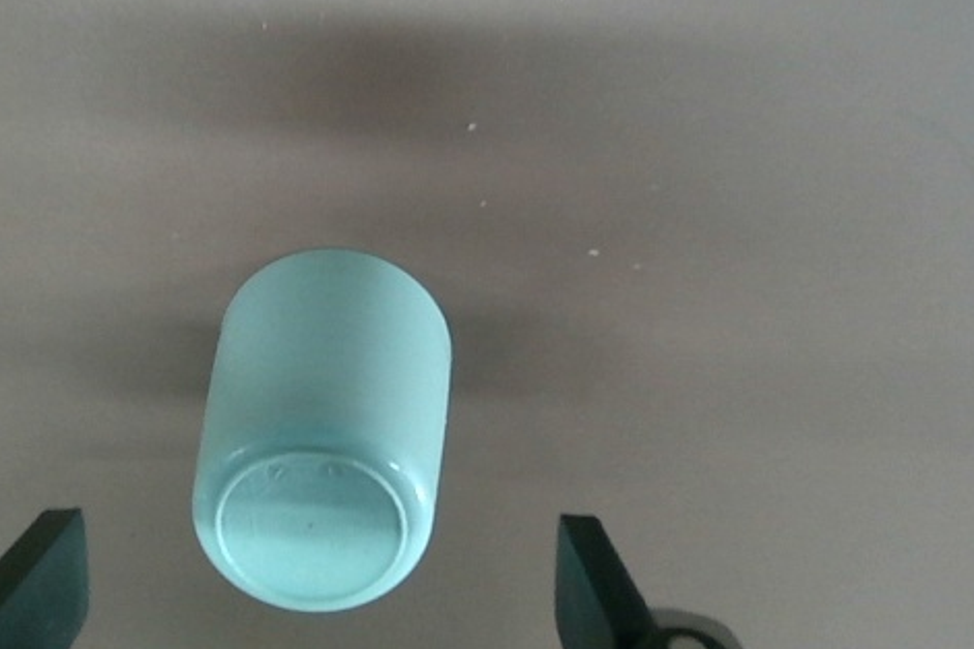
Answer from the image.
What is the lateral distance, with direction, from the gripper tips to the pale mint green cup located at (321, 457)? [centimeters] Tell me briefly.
0.3 cm left, roughly.

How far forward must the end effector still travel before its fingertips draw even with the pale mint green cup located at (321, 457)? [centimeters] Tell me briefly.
Looks like 1.3 cm.

